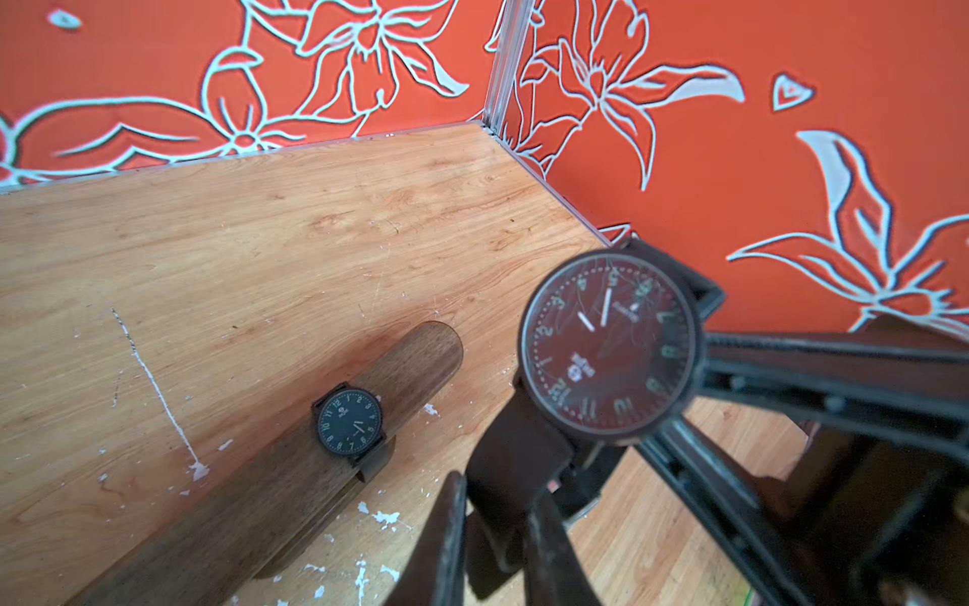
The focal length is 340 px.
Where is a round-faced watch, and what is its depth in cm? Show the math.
Location: (348, 409)
Endpoints: (328, 393), (370, 448)
Apparent span = √((370 - 328)² + (448 - 393)²) = 69 px
Real span ≈ 4.2 cm
Distance from the camera = focal length × real span / apparent span = 340 × 4.2 / 69 = 20.7 cm
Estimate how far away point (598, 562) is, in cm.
23.9
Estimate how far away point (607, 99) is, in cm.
48.4
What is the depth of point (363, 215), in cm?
38.9
